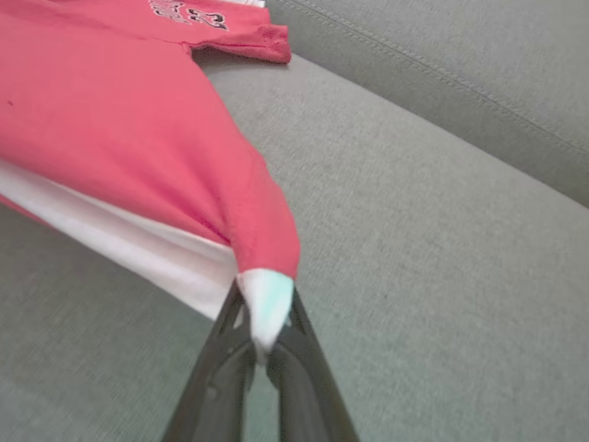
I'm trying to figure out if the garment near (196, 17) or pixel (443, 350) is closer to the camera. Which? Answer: Pixel (443, 350)
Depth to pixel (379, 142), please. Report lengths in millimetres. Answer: 275 millimetres
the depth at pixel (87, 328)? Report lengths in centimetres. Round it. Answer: 16 centimetres
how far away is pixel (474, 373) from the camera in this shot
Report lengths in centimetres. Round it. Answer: 20 centimetres
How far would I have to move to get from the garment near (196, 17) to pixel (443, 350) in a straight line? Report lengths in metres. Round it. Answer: 0.28 metres
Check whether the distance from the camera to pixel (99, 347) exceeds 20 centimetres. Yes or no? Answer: No
